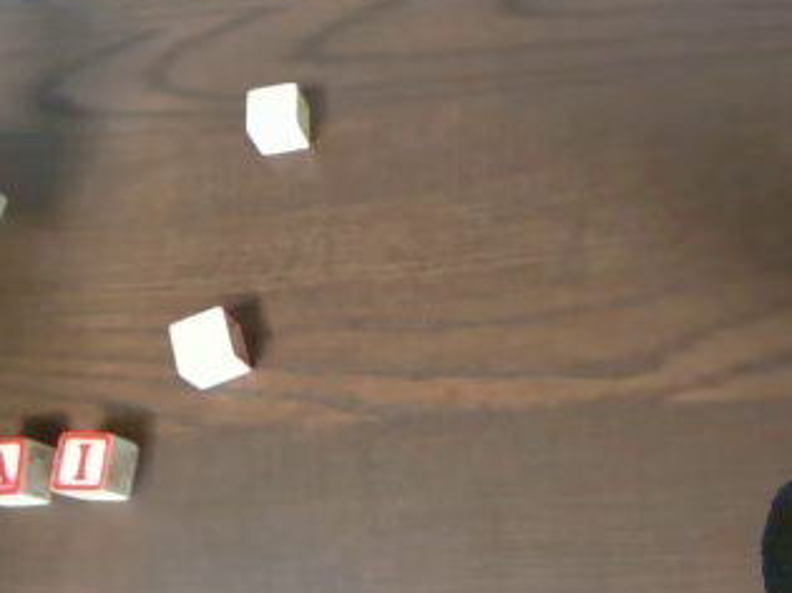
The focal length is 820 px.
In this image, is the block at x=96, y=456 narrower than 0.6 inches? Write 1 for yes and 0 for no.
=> 0
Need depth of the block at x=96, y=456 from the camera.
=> The block at x=96, y=456 sits about 16 inches away.
